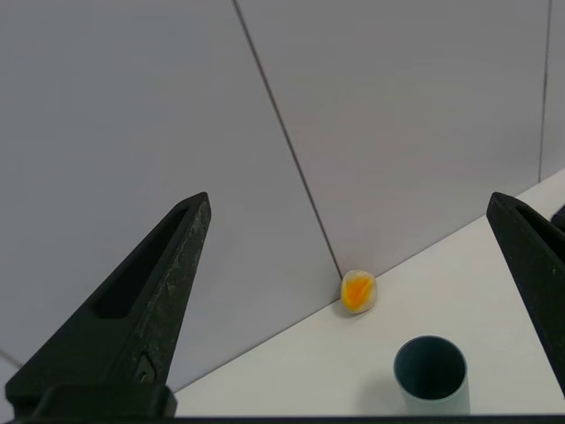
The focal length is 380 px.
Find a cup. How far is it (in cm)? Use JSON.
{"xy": [429, 367], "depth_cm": 43.0}
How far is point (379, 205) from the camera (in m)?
0.571
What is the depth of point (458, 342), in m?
0.505
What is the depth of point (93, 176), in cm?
39.5
